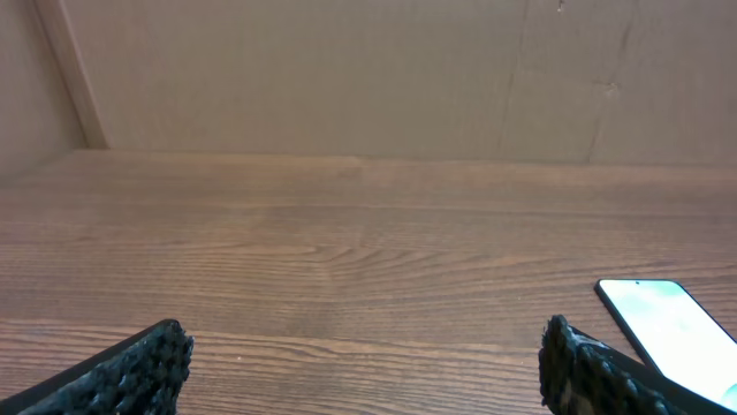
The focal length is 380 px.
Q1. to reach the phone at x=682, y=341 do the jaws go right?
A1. yes

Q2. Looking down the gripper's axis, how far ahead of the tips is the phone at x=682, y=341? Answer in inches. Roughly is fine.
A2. 6 inches

